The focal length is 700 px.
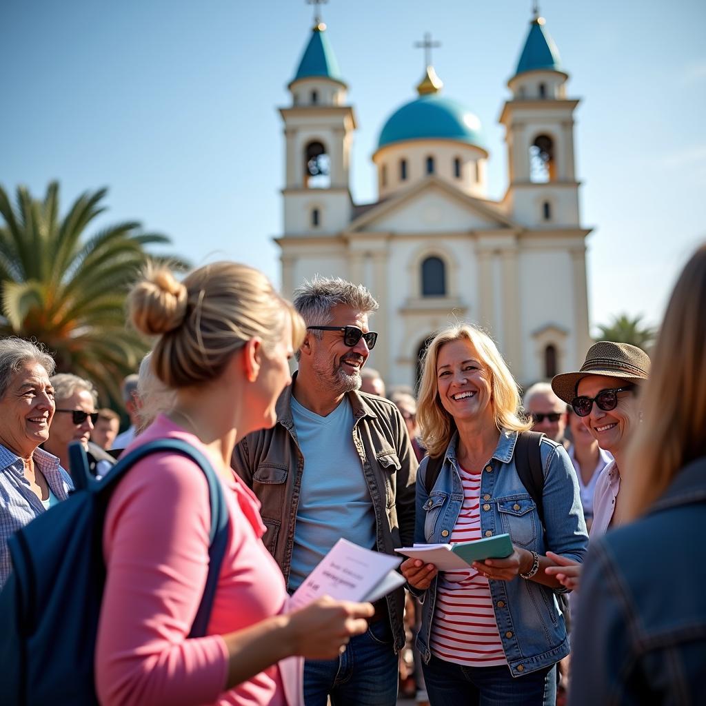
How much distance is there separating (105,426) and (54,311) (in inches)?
383

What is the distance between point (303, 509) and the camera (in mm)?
3186

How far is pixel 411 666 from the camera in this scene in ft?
20.1

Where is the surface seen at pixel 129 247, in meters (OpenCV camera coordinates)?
(-5.38, -2.55, 16.95)

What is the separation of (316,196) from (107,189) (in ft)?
50.6

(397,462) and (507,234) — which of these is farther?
(507,234)

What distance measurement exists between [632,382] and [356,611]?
2027 millimetres

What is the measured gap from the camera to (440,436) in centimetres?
338

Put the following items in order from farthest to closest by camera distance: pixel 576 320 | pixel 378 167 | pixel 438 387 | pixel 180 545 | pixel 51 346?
pixel 378 167 > pixel 576 320 > pixel 51 346 > pixel 438 387 > pixel 180 545

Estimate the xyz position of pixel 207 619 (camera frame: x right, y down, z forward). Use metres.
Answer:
(-0.33, 0.60, 1.58)

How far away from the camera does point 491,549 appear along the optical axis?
2.43 meters

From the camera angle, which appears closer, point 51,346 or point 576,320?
point 51,346

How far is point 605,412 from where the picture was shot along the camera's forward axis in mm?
3217

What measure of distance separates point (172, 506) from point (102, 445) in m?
6.04

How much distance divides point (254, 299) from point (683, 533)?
1.13m

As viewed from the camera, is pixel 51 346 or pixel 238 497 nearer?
pixel 238 497

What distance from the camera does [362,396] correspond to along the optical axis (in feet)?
11.7

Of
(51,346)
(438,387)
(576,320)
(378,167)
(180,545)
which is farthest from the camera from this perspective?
(378,167)

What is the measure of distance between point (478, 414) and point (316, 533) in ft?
2.96

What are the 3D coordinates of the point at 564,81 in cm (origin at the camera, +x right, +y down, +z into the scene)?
(957, -1228, 3189)

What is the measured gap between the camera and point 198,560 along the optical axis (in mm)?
1511

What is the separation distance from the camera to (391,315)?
100ft

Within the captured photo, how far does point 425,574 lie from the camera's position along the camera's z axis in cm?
283
